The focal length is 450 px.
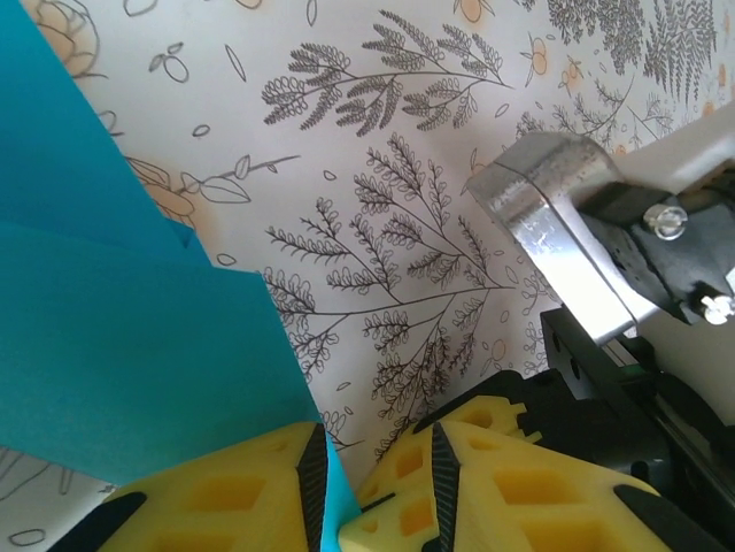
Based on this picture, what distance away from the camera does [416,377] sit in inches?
5.95

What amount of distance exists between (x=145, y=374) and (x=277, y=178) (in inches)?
2.34

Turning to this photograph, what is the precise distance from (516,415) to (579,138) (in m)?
0.073

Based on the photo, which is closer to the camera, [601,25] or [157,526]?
[157,526]

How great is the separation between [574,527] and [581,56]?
22.4 cm

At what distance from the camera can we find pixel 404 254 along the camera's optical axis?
0.475ft

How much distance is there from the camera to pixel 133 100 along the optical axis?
9.3 cm

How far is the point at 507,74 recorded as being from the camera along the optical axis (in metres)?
0.176

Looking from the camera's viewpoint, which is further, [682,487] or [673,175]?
[682,487]

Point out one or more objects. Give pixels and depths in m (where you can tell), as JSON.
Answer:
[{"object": "paper", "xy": [126, 345]}, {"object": "silver metal bracket", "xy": [551, 219], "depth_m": 0.085}]

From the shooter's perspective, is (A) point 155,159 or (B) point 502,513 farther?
(A) point 155,159

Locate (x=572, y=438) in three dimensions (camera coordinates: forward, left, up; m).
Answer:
(0.104, -0.047, -0.038)

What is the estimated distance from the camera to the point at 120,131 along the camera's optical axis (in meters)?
0.091

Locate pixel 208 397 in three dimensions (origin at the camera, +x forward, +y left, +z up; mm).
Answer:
(78, 29, -21)

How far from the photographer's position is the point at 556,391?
0.406 feet

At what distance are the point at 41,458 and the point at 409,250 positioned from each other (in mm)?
107

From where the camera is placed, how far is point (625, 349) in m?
0.125

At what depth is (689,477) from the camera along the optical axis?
0.098 metres
